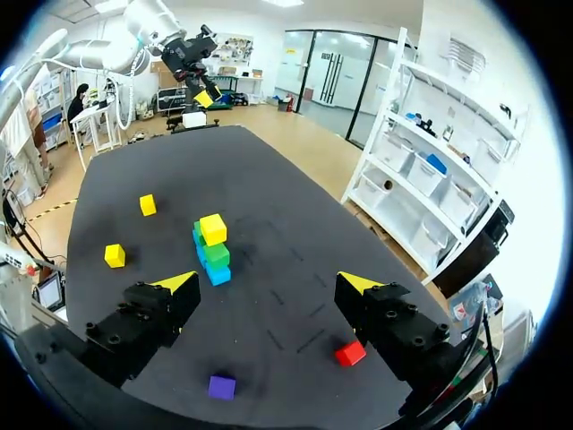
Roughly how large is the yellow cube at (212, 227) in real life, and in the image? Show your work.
Physical size ≈ 3.9 cm
Edges: (209, 216), (218, 242)
Size in the image = √((218 - 209)² + (242 - 216)²) = 28 px
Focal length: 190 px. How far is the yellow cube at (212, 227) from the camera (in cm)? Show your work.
Distance = focal length × physical size / size in the image = 190 × 3.9 / 28 = 26.5 cm
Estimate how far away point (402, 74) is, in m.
0.98
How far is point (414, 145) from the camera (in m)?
1.27
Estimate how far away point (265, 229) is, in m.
0.38
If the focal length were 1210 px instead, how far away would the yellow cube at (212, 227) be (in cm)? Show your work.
Distance = focal length × physical size / size in the image = 1210 × 3.9 / 28 = 168.5 cm
